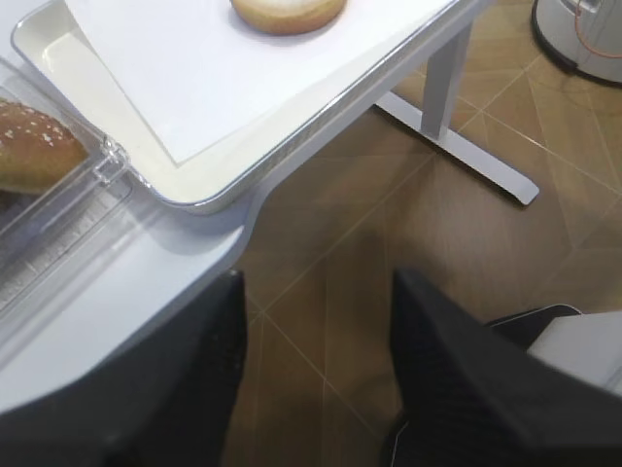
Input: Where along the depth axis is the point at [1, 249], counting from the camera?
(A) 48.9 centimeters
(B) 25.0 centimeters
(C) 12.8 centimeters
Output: B
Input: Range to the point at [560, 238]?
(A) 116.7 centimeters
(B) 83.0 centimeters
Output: A
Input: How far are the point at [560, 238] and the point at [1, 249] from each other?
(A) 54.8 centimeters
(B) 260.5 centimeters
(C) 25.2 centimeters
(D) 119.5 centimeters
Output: D
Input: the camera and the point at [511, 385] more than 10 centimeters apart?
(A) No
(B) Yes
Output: A
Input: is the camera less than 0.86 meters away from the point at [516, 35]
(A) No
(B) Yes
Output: A
